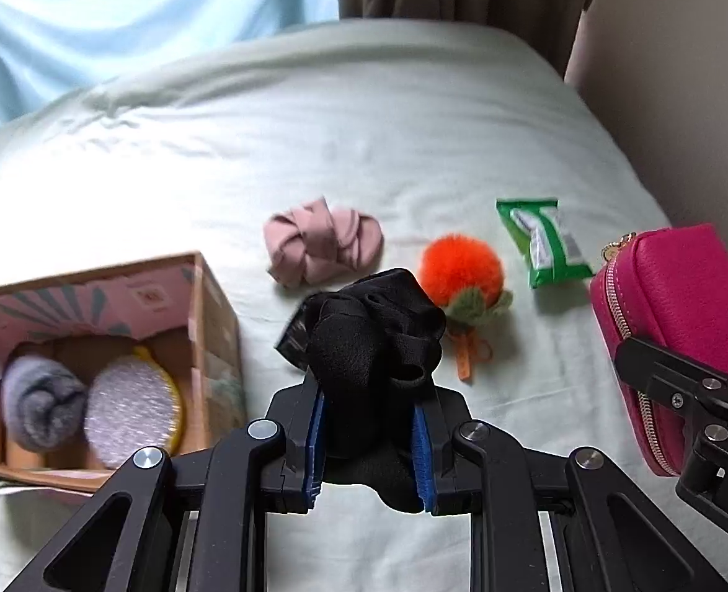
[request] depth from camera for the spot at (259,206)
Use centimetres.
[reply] About 38.9 centimetres
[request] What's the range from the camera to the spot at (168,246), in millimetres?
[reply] About 367 millimetres
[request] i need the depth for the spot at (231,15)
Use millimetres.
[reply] About 685 millimetres
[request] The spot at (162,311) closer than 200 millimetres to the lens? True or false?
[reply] False
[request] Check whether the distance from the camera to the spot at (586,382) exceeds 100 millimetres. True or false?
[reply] True
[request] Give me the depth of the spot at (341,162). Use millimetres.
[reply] About 419 millimetres
